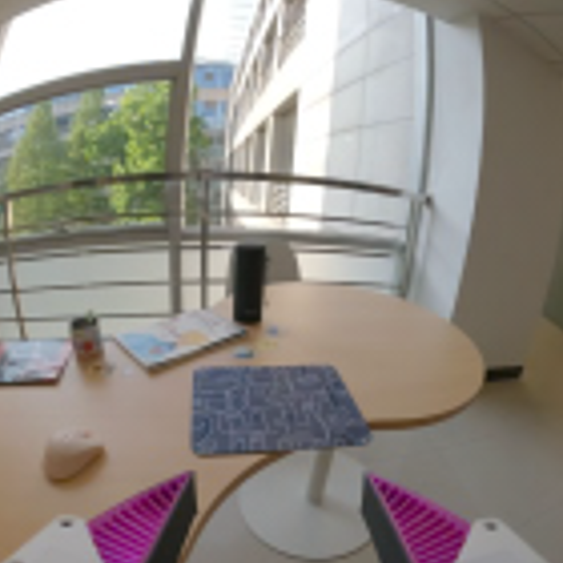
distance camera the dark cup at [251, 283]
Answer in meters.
Estimated at 0.918 meters.
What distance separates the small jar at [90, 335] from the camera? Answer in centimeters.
I'd say 68.2 centimeters.
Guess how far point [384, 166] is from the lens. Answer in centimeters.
About 272.0 centimeters.
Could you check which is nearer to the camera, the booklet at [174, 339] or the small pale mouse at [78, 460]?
Closer: the small pale mouse
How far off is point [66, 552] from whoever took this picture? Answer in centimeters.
Looks like 6.2 centimeters.
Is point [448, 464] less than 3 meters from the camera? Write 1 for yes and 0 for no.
1
